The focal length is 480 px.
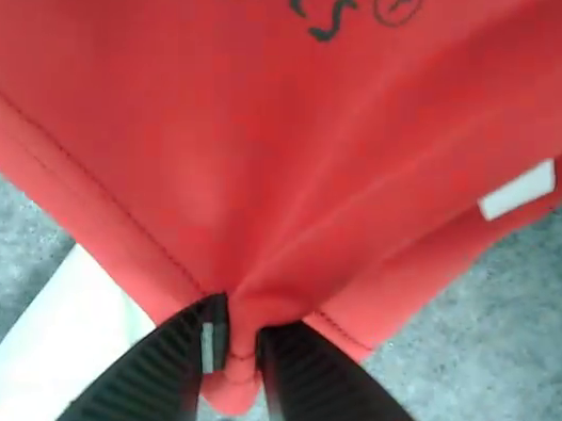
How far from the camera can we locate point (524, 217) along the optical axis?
143 mm

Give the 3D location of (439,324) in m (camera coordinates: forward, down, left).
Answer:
(0.170, 0.040, -0.055)

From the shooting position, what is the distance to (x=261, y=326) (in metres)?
0.119

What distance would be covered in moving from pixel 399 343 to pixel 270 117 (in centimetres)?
9.8

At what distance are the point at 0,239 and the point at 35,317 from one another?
1.04 inches

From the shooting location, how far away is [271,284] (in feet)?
0.392

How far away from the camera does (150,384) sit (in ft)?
0.306

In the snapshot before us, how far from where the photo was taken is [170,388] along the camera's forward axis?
0.306ft

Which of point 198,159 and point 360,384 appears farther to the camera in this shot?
point 198,159

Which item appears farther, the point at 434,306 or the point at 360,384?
the point at 434,306

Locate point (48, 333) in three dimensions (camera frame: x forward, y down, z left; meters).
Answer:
(0.147, 0.038, 0.072)

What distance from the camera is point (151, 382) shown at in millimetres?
93

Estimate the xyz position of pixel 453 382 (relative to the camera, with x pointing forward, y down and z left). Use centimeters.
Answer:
(18.1, 6.4, -6.4)

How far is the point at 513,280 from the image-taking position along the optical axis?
16.5 centimetres

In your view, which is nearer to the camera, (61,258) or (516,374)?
(61,258)

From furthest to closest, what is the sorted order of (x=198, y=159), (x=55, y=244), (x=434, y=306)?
(x=434, y=306)
(x=55, y=244)
(x=198, y=159)

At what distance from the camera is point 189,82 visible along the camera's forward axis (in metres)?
0.116

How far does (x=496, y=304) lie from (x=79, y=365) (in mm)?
141

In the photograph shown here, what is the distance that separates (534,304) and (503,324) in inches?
0.48

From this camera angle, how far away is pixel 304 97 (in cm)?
12.1

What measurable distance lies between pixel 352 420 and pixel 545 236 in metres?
0.108

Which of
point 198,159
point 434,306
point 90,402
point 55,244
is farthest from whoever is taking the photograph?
point 434,306
